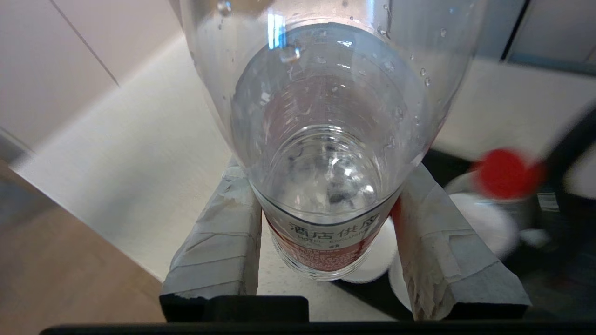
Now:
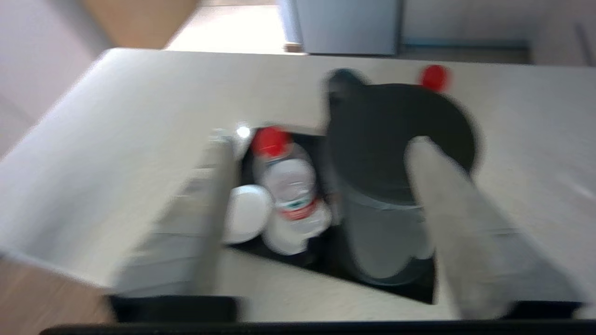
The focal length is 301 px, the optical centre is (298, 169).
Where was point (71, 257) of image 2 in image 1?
[143, 245]
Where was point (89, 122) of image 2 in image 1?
[184, 85]
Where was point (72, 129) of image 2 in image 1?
[165, 89]
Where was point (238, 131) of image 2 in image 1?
hidden
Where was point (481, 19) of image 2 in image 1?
out of view
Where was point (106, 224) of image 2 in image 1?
[188, 212]
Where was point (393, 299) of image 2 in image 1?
out of view
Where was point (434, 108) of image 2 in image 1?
out of view
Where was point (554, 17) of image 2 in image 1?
out of view
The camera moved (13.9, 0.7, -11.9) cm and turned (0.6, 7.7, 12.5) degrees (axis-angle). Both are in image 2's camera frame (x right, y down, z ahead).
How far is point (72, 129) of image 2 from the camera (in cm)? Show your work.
Same point in image 1: (165, 89)
Lens distortion: small
Corrected for the turn = (165, 89) rotated by (-0.6, -7.7, -12.5) degrees = (99, 124)
Disparity in x = 99 - 72 = 27 px
Pixels from centre = 99 - 298 = -199 px
Depth = (focal length * move right - pixels from centre * move ahead) / disparity = (301 * 13.9 - (-199) * (-11.9)) / 27 = (4183.9 - 2368.1) / 27 = 1815.8 / 27 = 67.3 cm
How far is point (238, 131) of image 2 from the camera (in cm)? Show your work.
Same point in image 1: hidden, so can't triangulate
Estimated depth: about 58.7 cm
